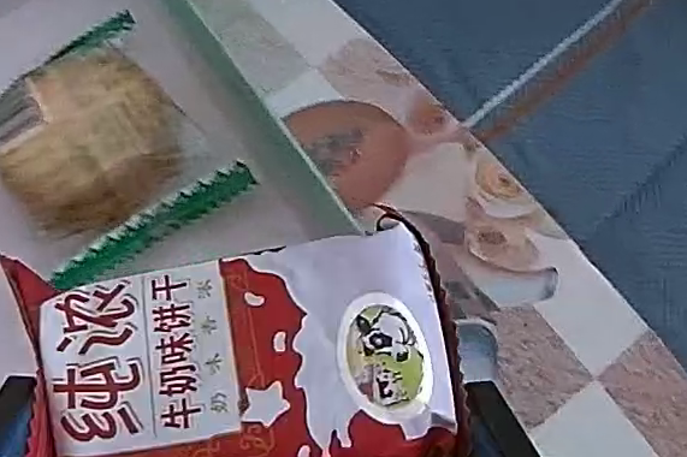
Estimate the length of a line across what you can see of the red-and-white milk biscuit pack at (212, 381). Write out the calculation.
Actual span ≈ 6.4 cm
Edges: (34, 402), (456, 353)
Span in the image = √((456 − 34)² + (402 − 353)²) = 425 px
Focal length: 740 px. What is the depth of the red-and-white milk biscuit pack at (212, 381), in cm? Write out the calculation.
Distance from the camera = focal length × actual span ÷ span in the image = 740 × 6.4 ÷ 425 = 11.1 cm
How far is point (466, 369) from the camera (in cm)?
17.2
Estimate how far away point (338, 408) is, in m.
0.102
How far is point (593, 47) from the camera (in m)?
0.212
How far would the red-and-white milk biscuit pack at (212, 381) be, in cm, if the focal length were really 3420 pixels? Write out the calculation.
Distance from the camera = focal length × actual span ÷ span in the image = 3420 × 6.4 ÷ 425 = 51.5 cm
